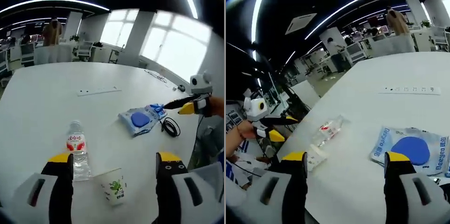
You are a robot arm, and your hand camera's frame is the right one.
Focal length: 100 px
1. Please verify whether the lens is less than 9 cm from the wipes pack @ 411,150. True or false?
False.
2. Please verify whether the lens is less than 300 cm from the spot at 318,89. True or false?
False.
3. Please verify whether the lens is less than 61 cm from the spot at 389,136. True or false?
True.
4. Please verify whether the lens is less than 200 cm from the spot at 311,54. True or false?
False.
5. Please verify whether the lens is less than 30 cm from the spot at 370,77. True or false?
False.
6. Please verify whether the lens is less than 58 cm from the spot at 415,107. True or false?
True.
